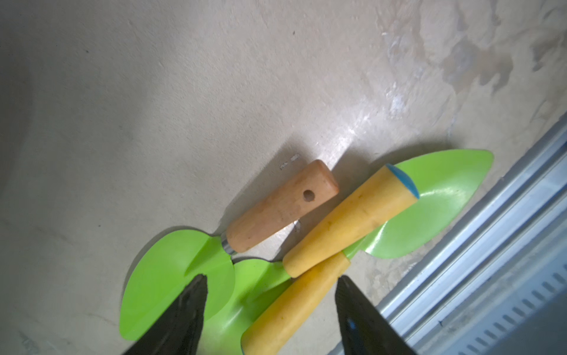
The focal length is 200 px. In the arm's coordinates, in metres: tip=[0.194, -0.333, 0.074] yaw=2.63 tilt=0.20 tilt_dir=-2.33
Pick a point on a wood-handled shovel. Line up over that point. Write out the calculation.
Wood-handled shovel: pixel (282, 209)
Going straight down, the gripper lands at: (272, 235)
Offset right in the picture: about 0.006 m
Offset up in the picture: about 0.020 m
Picture right, in the arm's axes = (cos(yaw), sin(yaw)) = (cos(2.63), sin(2.63)) = (-0.872, 0.490)
Picture up, in the arm's axes = (-sin(yaw), cos(yaw)) = (-0.490, -0.872)
Move = offset right * picture right + offset up * picture up = 0.006 * (-0.872, 0.490) + 0.020 * (-0.490, -0.872) = (-0.015, -0.015) m
New position = tip + move = (0.194, -0.333) + (-0.015, -0.015) = (0.179, -0.348) m
Length of the move = sqrt((-0.015)^2 + (-0.015)^2) = 0.021 m
Lined up to begin with (within 0.02 m)? 0.021 >= 0.02, so no
